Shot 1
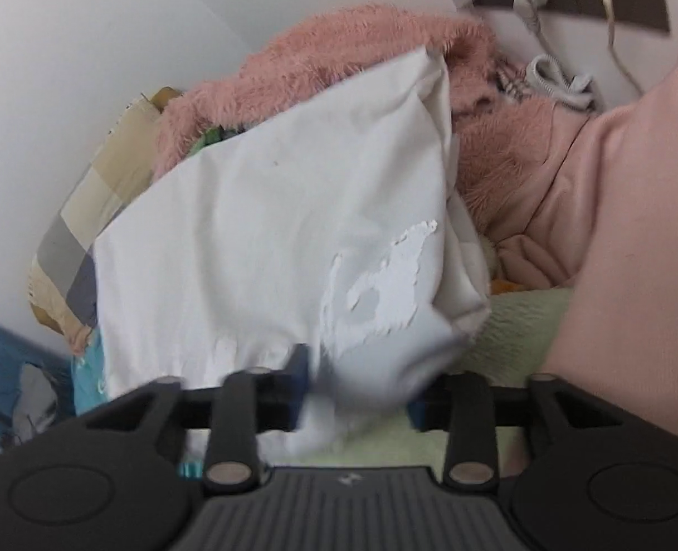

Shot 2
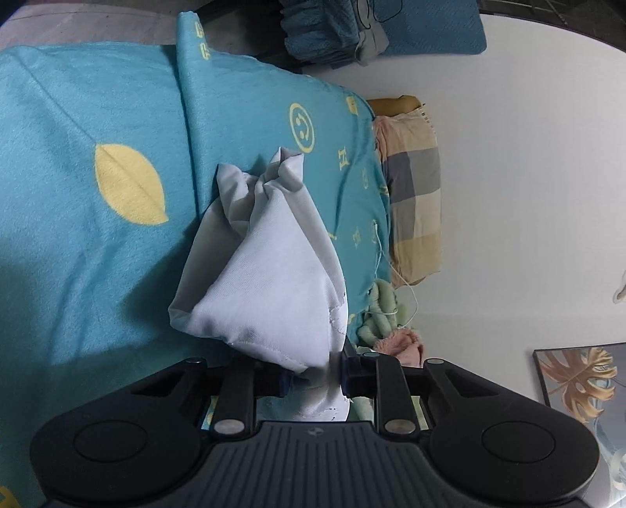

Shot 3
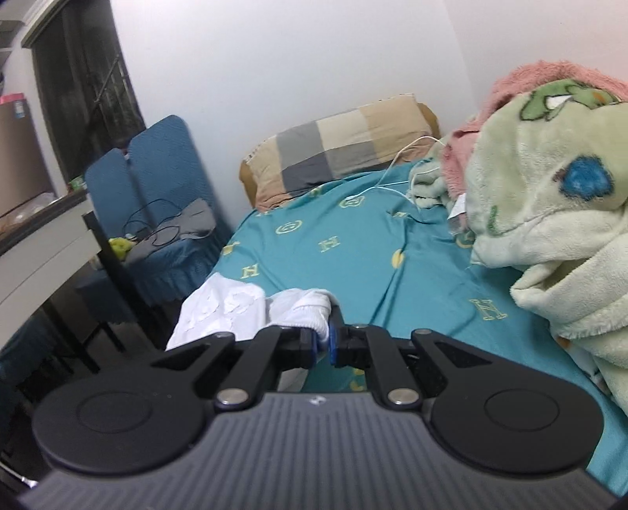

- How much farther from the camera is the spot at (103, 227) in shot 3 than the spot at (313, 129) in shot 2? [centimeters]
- 83.5 cm
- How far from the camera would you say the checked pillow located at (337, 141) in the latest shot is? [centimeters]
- 100.3 cm
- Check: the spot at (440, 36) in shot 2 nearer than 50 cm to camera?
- No
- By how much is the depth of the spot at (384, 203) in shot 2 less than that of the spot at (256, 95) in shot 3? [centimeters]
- 21.8 cm
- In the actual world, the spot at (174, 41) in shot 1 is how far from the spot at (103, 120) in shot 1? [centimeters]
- 32.0 cm
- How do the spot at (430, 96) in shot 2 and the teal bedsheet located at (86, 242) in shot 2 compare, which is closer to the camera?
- The teal bedsheet located at (86, 242) in shot 2
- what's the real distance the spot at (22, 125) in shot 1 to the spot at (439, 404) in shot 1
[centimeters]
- 136.9 cm
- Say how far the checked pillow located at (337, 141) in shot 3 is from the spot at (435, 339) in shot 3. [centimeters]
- 100.1 cm
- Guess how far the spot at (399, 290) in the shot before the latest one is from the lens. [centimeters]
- 152.4 cm
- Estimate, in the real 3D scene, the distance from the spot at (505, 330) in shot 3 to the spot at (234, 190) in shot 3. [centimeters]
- 128.7 cm
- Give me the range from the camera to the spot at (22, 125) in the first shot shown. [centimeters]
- 92.1 cm
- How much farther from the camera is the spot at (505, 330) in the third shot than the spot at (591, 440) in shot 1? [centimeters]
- 25.1 cm
